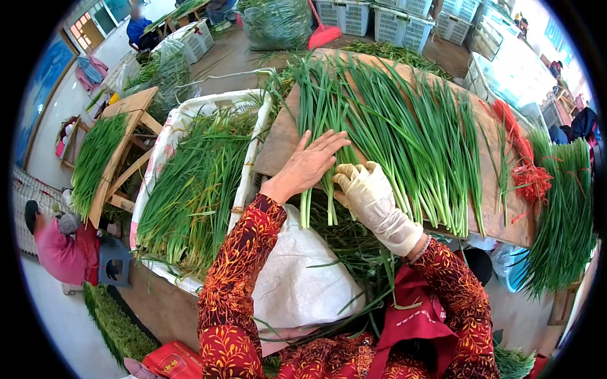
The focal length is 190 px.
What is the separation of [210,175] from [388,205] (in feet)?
1.761

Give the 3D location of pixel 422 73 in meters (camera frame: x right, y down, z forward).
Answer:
(0.340, -0.350, 0.439)

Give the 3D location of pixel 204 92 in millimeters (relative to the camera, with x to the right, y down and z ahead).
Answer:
(-826, -749, 1208)

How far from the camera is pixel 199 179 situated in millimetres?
605

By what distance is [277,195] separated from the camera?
11.73 inches

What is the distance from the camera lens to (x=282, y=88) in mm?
563

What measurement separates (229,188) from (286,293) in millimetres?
353

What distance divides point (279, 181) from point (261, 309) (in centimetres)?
25.3

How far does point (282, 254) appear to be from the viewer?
0.351 m

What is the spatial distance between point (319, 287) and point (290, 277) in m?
0.057

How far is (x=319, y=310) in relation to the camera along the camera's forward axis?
0.979ft

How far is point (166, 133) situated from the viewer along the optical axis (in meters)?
0.603

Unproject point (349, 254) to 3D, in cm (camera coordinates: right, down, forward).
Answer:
(11.0, 18.4, 51.1)

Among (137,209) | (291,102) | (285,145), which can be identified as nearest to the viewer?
(285,145)

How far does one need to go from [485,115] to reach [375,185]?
49.1 cm

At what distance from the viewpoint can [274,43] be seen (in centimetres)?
115.8

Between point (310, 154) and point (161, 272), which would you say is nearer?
point (310, 154)

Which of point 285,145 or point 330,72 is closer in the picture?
point 285,145

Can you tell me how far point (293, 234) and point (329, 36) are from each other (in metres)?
1.568

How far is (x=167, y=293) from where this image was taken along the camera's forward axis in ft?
2.486

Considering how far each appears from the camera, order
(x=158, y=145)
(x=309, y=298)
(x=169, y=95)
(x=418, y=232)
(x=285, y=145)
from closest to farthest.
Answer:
1. (x=418, y=232)
2. (x=309, y=298)
3. (x=285, y=145)
4. (x=158, y=145)
5. (x=169, y=95)

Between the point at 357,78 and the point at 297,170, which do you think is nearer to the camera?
the point at 297,170

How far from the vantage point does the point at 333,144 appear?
0.344 m
